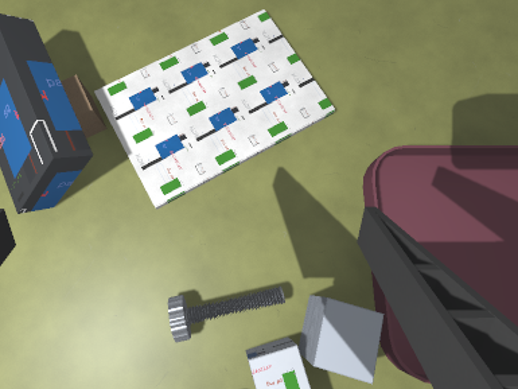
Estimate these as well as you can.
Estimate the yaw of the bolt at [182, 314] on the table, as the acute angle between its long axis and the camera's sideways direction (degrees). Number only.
14
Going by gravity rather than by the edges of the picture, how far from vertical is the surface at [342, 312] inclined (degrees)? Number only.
90
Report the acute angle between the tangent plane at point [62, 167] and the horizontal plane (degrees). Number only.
90
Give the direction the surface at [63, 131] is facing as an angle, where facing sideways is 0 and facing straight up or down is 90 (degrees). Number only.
45
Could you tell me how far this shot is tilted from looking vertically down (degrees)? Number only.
15
